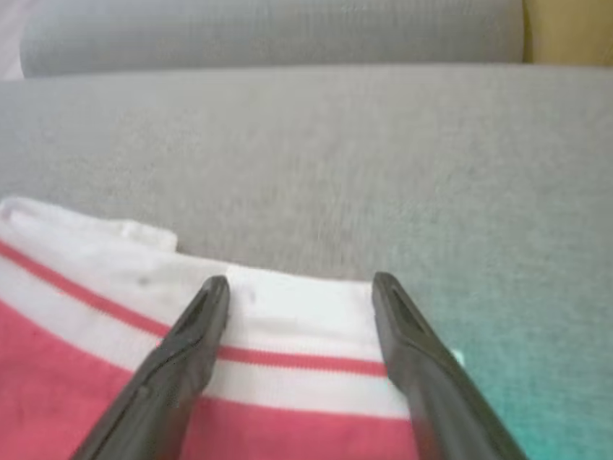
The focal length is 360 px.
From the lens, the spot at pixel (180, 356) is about 3.0 inches away.
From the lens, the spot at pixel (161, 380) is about 2.8 inches away.
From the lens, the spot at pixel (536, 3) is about 13.1 inches away.
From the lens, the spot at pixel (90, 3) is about 15.1 inches away.
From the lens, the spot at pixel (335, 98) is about 7.1 inches away.
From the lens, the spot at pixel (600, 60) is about 11.4 inches away.
